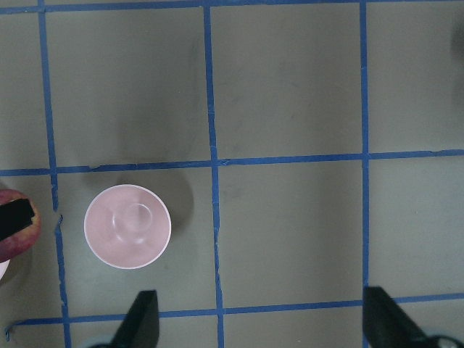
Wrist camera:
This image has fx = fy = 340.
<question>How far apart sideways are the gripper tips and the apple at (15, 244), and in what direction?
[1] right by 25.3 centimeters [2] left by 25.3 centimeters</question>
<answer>[2]</answer>
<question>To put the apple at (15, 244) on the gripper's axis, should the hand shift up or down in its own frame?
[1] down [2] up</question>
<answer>[1]</answer>
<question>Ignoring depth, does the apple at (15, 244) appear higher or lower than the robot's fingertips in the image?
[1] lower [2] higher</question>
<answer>[2]</answer>
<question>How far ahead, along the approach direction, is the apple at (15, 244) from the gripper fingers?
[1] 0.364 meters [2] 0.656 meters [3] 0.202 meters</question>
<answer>[3]</answer>
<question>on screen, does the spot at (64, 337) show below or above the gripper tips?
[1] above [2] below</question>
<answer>[2]</answer>
